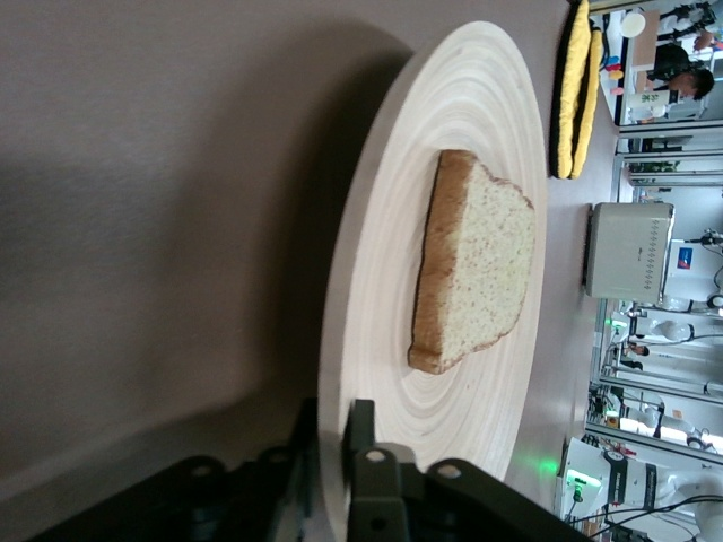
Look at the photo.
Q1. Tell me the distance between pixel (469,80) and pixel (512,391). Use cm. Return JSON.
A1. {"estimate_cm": 24.7}

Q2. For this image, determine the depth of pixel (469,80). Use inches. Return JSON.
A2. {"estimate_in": 8.6}

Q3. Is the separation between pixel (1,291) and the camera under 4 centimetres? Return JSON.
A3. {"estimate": false}

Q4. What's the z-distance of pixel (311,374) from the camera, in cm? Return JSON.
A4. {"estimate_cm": 18.9}

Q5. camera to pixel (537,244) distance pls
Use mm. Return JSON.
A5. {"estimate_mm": 355}

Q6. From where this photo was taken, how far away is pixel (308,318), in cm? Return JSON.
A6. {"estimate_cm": 18.5}

